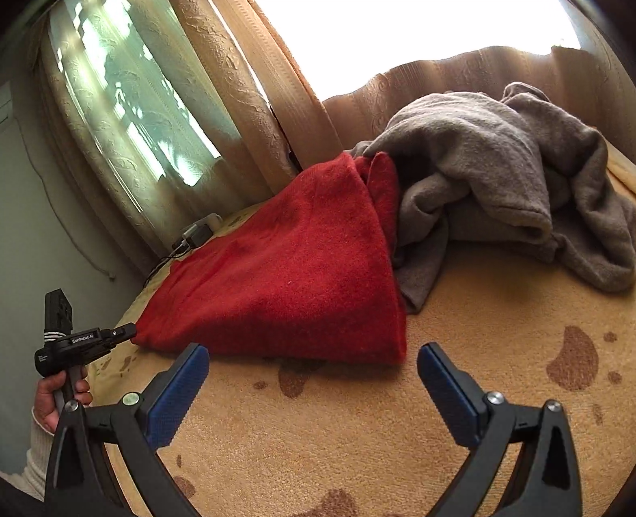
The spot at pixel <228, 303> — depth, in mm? Depth: 222 mm.
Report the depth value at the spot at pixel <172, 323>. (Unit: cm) 28.0 cm, roughly.
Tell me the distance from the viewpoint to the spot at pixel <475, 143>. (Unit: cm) It's roughly 12.2 cm from the lens.
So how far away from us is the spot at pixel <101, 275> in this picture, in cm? Looks like 94.2 cm.
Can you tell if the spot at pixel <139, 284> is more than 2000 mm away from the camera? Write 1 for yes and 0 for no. 0
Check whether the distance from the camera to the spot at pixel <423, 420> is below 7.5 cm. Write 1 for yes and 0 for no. 0
